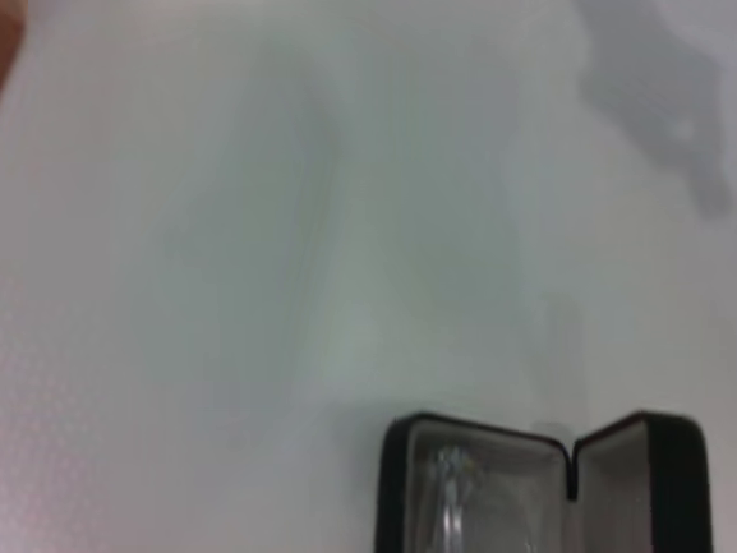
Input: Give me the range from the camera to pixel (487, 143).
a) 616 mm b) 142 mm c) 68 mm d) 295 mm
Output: d)
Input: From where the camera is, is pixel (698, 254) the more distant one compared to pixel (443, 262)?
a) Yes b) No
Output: a)
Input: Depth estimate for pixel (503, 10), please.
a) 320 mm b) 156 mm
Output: a)
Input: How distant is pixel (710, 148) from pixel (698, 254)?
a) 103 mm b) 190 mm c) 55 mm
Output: c)
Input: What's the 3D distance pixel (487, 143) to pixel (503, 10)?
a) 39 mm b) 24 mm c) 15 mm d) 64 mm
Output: d)
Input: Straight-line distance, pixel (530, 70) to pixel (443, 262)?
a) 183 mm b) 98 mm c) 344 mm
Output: b)
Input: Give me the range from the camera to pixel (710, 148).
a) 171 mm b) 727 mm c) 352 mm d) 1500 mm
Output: c)
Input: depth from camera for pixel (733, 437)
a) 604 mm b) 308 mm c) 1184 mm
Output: b)
